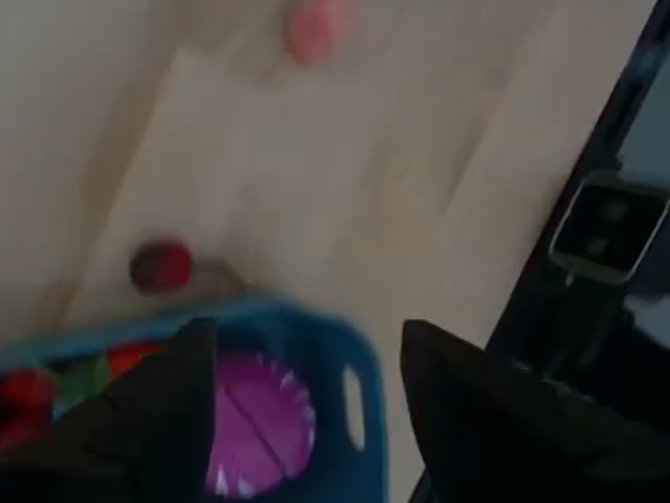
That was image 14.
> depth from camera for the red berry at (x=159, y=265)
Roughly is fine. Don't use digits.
Twenty-one centimetres
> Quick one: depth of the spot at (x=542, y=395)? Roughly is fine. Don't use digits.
Eight centimetres
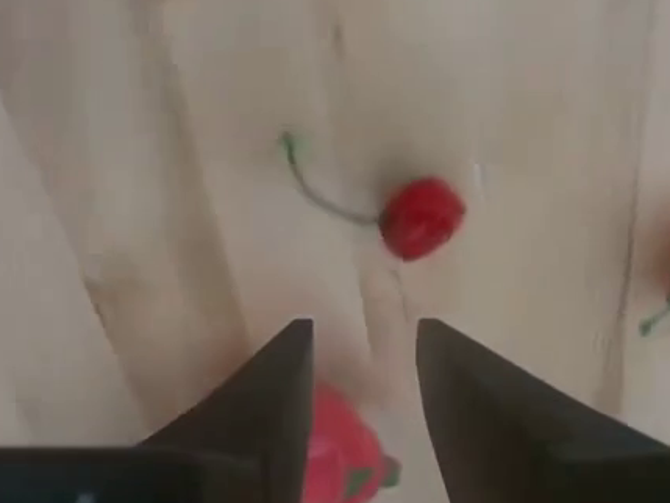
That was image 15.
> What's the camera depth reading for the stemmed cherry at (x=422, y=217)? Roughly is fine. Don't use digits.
Fifteen centimetres
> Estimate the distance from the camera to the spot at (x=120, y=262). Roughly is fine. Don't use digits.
Seventeen centimetres
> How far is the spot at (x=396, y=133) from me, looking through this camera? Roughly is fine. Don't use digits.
Fifteen centimetres
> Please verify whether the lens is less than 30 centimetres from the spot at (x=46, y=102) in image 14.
Yes
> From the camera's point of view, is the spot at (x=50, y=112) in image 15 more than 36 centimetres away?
No
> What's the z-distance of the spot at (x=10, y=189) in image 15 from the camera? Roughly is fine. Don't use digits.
Fifteen centimetres
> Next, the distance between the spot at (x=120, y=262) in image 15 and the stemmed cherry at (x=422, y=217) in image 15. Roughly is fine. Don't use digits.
Ten centimetres
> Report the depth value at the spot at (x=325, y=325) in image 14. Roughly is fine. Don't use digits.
Twenty-one centimetres
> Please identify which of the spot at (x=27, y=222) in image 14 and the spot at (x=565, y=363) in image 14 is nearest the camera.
The spot at (x=27, y=222) in image 14
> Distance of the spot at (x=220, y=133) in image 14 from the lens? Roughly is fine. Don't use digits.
Twenty-two centimetres
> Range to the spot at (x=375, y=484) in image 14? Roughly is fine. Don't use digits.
Twenty-two centimetres
